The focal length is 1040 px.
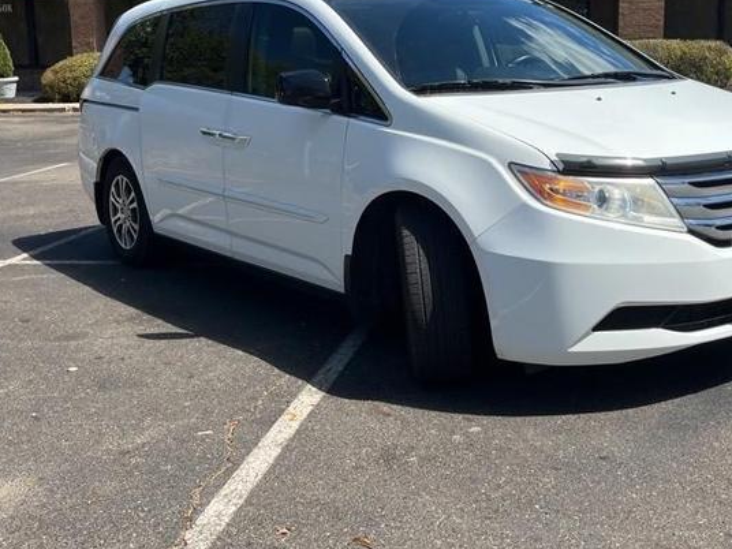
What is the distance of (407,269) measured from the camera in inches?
172

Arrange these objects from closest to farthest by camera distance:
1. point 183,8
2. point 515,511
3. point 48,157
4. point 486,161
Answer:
point 515,511, point 486,161, point 183,8, point 48,157

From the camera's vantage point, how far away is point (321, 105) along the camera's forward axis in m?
4.86

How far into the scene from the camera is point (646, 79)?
16.9 feet

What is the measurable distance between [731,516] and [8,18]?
28621mm

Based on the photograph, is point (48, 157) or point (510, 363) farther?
point (48, 157)

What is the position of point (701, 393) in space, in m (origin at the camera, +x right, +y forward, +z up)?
(1.40, 4.34, -0.50)

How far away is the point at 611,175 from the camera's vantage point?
3.90 meters

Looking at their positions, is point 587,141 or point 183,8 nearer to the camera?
point 587,141

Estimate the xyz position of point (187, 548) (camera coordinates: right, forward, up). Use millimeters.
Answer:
(-555, 3299, -852)

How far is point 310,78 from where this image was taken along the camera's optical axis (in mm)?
4751

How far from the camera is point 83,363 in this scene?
5112mm

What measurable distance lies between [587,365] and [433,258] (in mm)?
782

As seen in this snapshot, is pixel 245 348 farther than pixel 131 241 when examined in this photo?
No

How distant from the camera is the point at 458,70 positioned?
485 centimetres

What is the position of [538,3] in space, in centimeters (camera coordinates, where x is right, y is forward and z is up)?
(99, 585, 155)

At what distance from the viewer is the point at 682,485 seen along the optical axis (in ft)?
11.7

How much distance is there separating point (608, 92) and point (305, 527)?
8.13 feet

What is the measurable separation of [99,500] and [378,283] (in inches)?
66.8

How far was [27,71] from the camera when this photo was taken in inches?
1136

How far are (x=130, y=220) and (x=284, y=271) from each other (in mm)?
1989

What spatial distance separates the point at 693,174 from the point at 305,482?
1.87 m

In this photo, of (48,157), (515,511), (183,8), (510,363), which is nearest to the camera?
(515,511)
